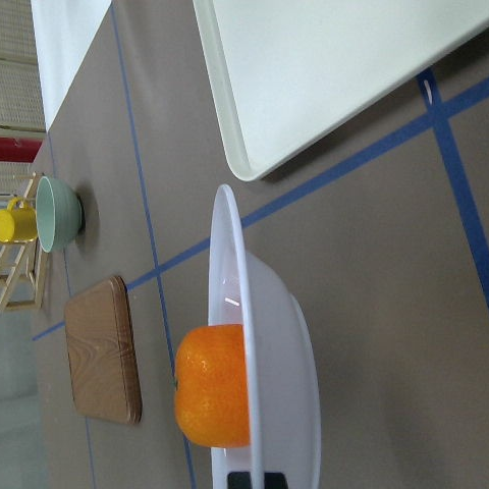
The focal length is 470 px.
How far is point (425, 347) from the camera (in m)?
0.288
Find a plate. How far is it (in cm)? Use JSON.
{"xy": [249, 294], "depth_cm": 16.8}
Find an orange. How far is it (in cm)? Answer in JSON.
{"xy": [210, 359], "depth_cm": 20.6}
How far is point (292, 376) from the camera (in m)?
0.165
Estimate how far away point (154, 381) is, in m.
0.621
